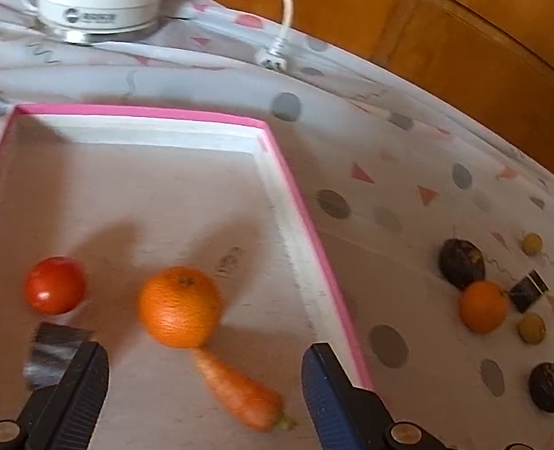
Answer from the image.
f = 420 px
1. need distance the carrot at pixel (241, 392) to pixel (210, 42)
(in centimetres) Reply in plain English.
The real-world distance between the carrot at pixel (241, 392) and pixel (210, 42) is approximately 41.2 cm.
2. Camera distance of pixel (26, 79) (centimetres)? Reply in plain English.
Looking through the camera, pixel (26, 79) is about 29.9 cm away.
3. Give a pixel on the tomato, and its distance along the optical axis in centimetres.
(54, 287), 17.1 cm
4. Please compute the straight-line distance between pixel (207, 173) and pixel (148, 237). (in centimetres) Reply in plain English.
Going straight from pixel (207, 173) to pixel (148, 237) covers 7.5 cm.
